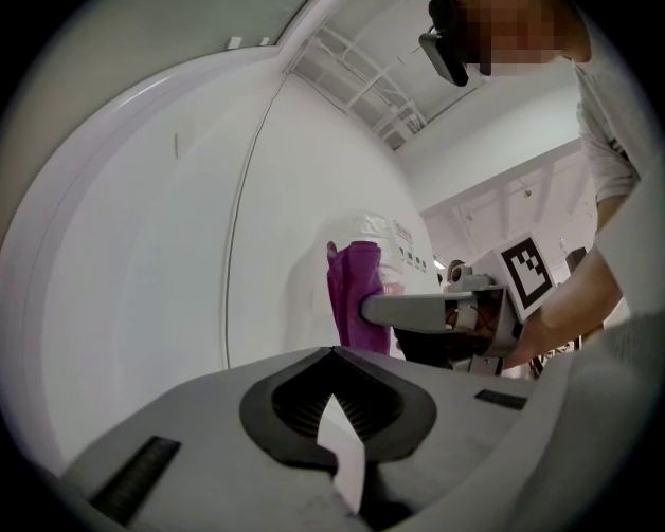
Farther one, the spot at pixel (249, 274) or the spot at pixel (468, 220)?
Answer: the spot at pixel (468, 220)
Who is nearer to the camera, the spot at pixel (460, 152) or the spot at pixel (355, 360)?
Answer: the spot at pixel (355, 360)
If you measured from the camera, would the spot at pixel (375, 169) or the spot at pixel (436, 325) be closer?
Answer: the spot at pixel (436, 325)
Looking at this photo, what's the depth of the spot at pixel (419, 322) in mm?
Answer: 118 mm
